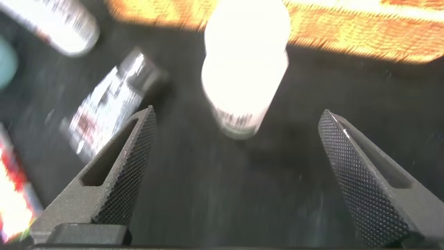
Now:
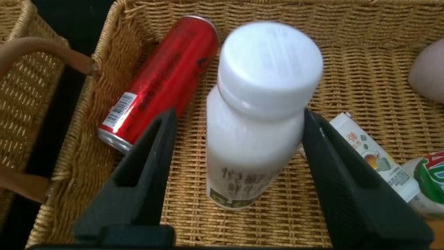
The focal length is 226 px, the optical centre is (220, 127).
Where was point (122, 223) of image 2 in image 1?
on the gripper
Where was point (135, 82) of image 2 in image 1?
out of view
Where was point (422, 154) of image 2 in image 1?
out of view
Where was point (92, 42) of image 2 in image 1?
out of view
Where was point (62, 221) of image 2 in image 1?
out of view
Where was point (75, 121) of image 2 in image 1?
out of view
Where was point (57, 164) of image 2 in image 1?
out of view
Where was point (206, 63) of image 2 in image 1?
out of view
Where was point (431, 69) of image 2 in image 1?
out of view
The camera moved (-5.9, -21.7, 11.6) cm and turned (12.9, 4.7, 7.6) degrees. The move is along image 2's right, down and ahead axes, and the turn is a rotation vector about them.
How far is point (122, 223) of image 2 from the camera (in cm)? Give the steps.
Same point in image 1: it moves with the camera, so can't triangulate
Depth by eye ≈ 6.7 cm
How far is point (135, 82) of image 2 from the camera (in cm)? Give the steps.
Same point in image 1: out of view, so can't triangulate
Depth by eye ≈ 20.4 cm
